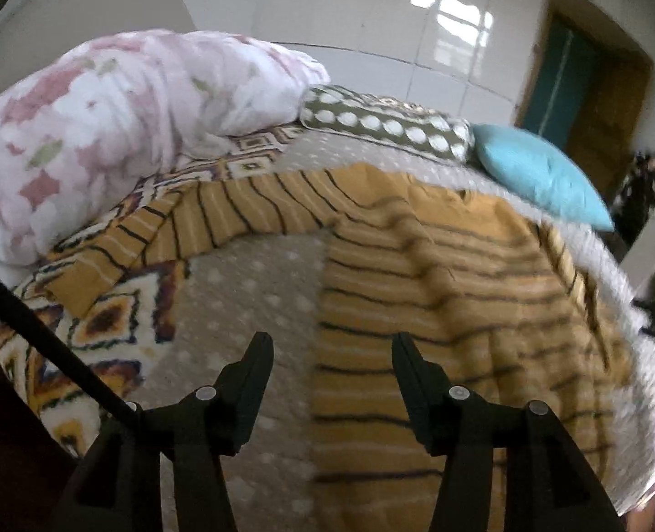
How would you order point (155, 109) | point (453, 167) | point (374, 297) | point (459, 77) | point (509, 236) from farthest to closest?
point (459, 77) → point (453, 167) → point (509, 236) → point (155, 109) → point (374, 297)

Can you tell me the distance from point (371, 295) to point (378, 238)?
3.47 inches

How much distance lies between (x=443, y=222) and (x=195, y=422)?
39.3 cm

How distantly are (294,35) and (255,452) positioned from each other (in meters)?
2.368

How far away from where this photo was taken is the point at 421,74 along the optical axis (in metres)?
1.656

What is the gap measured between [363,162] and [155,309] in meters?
0.392

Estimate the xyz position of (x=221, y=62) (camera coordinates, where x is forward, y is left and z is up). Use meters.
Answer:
(0.352, 0.179, 0.338)

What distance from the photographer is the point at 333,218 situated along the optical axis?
345mm

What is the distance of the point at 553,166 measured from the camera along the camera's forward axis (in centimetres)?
48.0

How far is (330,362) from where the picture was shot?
8.37 inches

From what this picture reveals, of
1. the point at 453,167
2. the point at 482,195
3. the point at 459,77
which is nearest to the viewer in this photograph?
the point at 482,195

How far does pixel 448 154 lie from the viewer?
0.551 m

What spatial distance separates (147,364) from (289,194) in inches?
10.76

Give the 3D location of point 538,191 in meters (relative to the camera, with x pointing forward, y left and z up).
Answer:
(0.496, -0.486, 0.172)

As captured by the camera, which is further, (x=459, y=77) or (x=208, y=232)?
(x=459, y=77)

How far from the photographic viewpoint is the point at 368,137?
0.597m

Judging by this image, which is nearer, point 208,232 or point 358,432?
point 358,432

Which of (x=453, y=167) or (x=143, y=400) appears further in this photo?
(x=453, y=167)

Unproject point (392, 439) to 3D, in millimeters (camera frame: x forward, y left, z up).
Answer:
(168, -45, -123)

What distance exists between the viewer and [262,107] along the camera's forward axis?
489 millimetres

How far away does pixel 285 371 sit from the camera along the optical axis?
203 mm

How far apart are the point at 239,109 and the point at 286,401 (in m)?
0.480

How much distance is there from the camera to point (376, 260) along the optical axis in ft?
0.991
